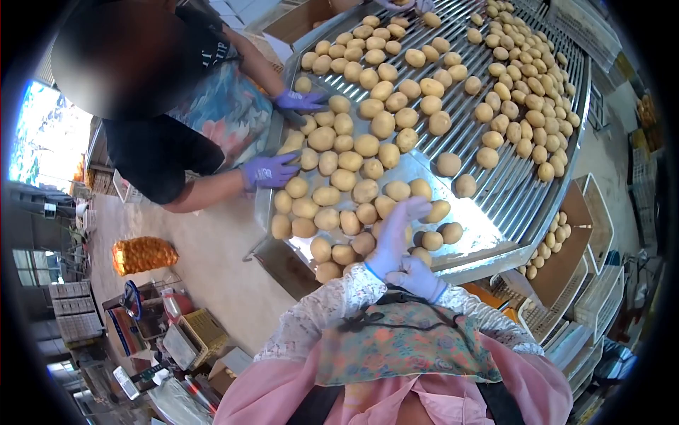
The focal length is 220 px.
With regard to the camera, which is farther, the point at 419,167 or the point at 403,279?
the point at 419,167

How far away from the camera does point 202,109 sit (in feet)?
1.068

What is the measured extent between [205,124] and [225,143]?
0.246 ft

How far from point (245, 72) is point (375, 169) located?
0.453 m

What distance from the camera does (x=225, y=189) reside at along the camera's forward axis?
0.497m

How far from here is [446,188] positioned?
55.1 centimetres

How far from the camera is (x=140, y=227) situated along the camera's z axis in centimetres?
168.3

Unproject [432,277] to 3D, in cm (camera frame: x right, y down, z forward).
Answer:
(18.6, 14.1, 39.1)

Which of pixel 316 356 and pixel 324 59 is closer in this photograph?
pixel 316 356

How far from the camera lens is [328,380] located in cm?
18.4

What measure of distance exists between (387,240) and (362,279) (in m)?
0.082

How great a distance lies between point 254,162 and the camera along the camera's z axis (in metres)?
0.506

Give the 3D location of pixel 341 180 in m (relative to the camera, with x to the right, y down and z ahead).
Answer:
(0.005, -0.071, 0.578)

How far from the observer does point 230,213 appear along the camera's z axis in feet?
4.838

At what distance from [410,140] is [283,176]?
1.105ft

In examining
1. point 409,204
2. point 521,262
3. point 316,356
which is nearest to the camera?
point 316,356

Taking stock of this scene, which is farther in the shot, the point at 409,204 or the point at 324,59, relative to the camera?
the point at 324,59

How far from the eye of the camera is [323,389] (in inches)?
6.73

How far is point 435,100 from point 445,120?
0.218ft

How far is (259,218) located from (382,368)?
51.8 centimetres

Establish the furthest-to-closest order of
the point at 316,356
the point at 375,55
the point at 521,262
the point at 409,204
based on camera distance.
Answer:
1. the point at 375,55
2. the point at 521,262
3. the point at 409,204
4. the point at 316,356

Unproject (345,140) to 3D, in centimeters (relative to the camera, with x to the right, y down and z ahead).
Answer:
(1.6, -17.1, 55.0)

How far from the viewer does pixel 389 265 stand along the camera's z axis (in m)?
0.387
